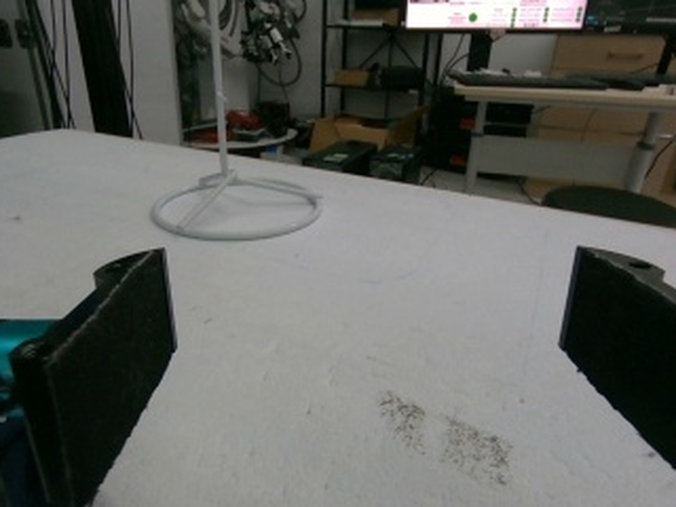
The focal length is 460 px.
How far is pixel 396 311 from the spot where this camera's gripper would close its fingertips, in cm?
14.0

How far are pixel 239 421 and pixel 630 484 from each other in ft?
0.449

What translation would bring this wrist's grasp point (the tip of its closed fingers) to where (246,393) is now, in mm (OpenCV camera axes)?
(-42, 51, 73)

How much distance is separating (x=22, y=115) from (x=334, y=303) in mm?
2471

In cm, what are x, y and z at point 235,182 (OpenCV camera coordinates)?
(-9.8, -6.8, 43.5)

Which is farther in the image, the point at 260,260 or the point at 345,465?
the point at 260,260

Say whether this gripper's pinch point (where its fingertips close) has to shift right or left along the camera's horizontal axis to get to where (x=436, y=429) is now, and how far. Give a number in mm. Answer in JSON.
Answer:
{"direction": "right", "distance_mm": 33}

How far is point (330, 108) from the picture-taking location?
11.256 feet

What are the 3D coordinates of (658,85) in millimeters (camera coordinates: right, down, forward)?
(1008, -531, 1482)

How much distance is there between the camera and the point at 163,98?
2.212 metres

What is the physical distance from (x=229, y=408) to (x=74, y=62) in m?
1.669

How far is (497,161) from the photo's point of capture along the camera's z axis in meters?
1.871

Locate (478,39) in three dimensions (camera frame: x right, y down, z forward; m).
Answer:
(0.520, -0.798, 1.722)

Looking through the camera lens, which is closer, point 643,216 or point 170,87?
point 643,216

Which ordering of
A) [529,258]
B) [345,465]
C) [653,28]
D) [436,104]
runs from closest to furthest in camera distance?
1. [345,465]
2. [529,258]
3. [653,28]
4. [436,104]

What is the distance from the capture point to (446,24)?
5.321 feet

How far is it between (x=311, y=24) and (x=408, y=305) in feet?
11.299

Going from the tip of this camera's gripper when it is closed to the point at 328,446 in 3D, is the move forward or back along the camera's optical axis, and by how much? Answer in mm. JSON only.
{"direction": "forward", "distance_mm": 52}

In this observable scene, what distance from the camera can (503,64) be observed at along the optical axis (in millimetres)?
2825

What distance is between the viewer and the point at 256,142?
3.042m

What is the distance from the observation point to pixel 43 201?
1.247 ft

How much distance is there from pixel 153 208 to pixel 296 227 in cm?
12.2

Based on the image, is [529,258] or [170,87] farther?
[170,87]

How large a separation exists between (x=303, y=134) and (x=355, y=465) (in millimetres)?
3298

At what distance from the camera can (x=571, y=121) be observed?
93.56 inches

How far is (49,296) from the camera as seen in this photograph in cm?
24.6

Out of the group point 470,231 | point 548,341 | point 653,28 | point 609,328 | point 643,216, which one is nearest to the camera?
point 609,328
